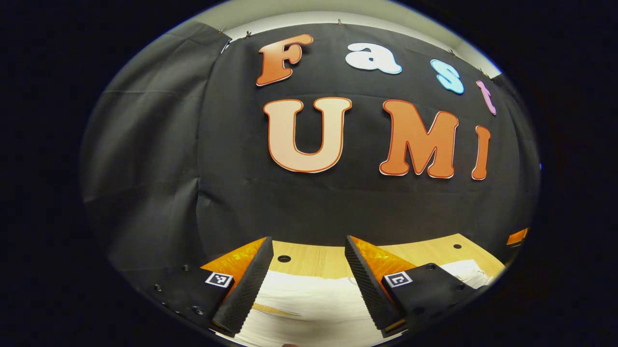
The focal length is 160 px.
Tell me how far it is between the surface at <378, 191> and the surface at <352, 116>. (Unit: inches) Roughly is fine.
13 inches.
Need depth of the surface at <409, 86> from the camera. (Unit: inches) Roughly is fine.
17 inches.
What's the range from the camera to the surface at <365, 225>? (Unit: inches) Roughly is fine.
23 inches.
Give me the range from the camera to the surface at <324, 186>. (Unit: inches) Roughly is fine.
23 inches.
